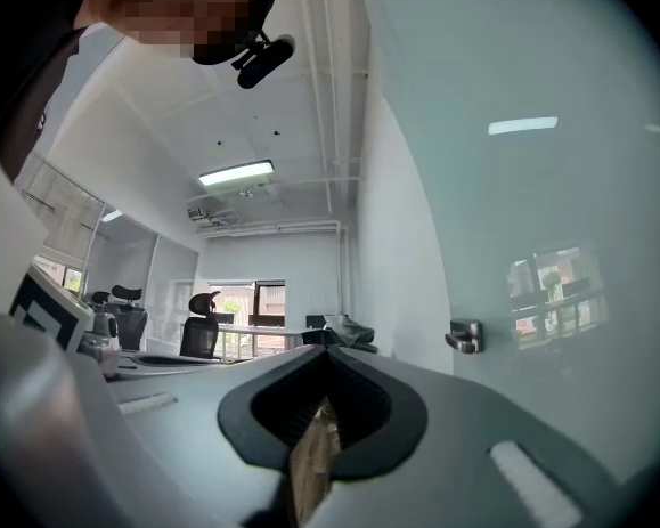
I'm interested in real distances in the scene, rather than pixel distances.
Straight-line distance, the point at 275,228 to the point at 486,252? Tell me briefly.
Close to 3.57 m.
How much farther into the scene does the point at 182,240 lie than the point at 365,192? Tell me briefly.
0.70 m behind.
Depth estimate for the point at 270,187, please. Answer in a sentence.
It's 3.18 m away.
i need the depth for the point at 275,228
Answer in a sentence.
The camera is 3.46 m from the point at 275,228.
